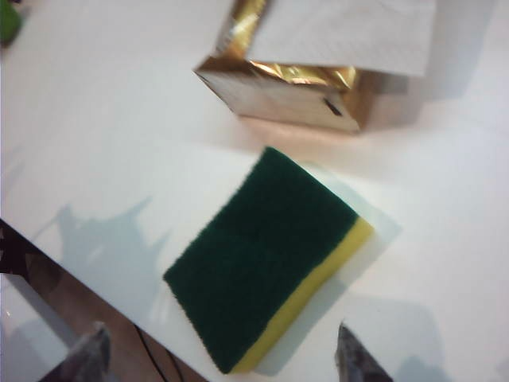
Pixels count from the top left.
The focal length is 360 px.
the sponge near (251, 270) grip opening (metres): 0.070
